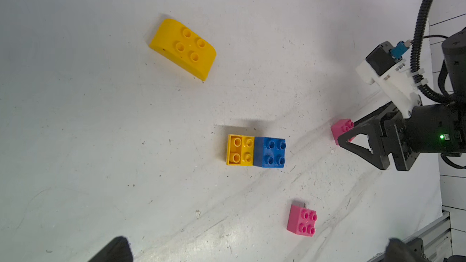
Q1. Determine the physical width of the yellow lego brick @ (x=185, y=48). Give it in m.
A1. about 0.035 metres

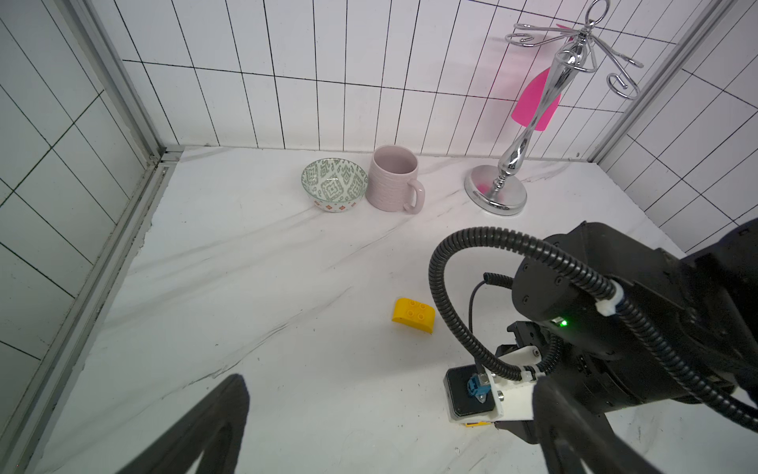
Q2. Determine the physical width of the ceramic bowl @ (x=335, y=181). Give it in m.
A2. about 0.116 metres

